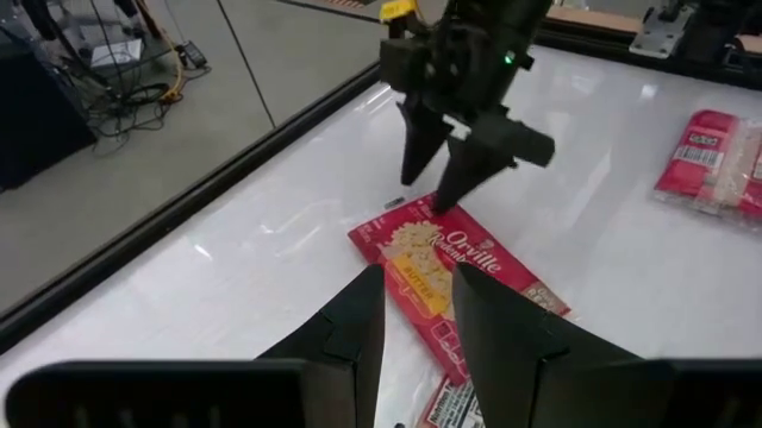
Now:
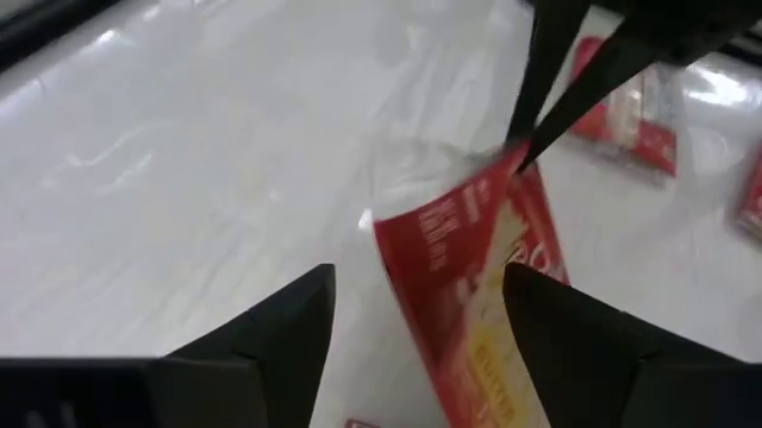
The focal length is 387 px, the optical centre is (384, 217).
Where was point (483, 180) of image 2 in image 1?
moved
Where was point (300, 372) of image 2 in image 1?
on the gripper
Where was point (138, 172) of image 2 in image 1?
[334, 213]
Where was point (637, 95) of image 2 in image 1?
[752, 163]
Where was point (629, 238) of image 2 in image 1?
[725, 288]
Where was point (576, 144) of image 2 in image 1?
[676, 202]
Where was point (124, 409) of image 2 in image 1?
on the gripper
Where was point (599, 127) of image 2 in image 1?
[698, 191]
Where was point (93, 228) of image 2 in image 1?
[308, 242]
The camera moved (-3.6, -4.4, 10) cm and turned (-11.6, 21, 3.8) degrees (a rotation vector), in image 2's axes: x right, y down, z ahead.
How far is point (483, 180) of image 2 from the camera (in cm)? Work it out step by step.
In image 1: it moved, so can't triangulate
Estimated depth ≈ 12.0 cm
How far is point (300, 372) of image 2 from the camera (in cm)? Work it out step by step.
In image 1: it moves with the camera, so can't triangulate
Estimated depth ≈ 7.7 cm
